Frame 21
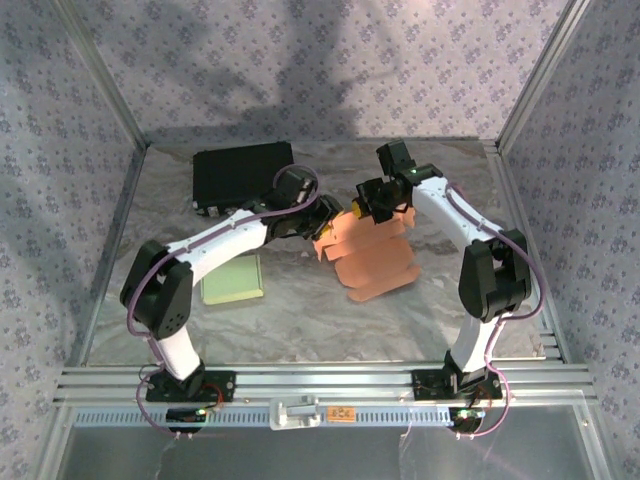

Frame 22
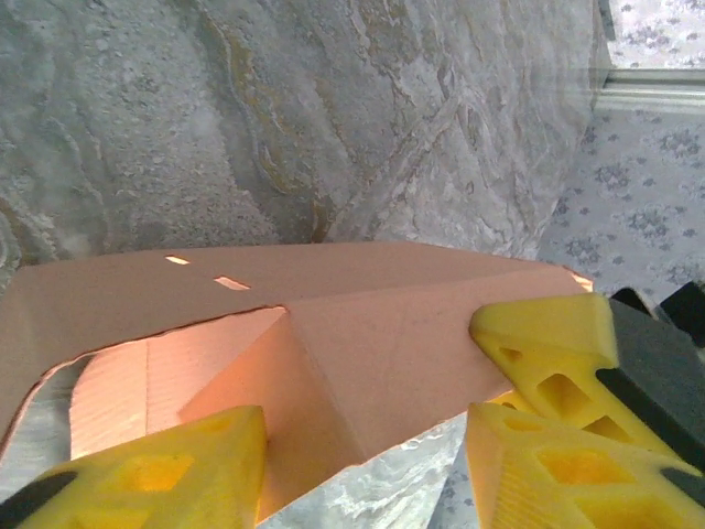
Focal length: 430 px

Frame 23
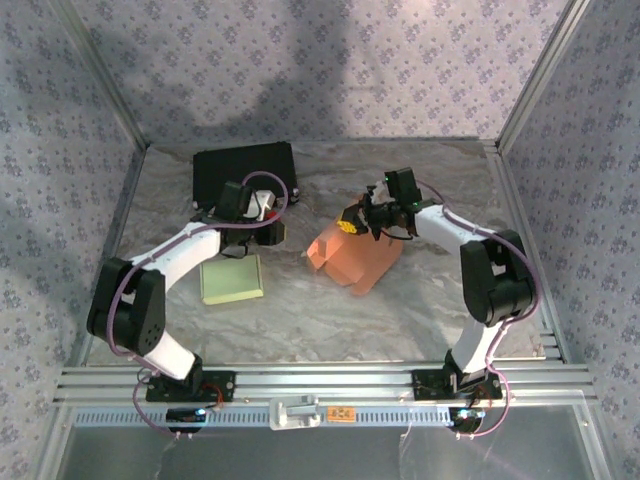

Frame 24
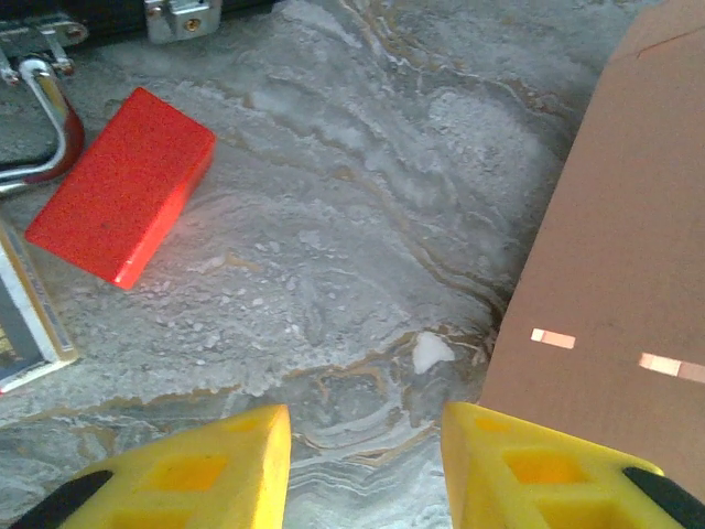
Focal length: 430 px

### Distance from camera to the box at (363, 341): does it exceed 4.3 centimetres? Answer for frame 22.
yes

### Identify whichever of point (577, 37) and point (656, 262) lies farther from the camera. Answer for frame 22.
point (656, 262)

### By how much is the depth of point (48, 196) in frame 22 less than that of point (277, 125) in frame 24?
2.7 centimetres

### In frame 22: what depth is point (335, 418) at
~8.6 centimetres

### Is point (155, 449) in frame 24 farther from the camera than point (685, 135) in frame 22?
no

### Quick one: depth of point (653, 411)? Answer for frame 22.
~9.7 centimetres

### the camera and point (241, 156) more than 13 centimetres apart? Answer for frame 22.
yes

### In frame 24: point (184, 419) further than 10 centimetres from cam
yes

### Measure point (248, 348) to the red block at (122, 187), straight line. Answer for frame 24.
~7.5 centimetres

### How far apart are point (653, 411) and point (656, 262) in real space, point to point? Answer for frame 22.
~56.8 centimetres

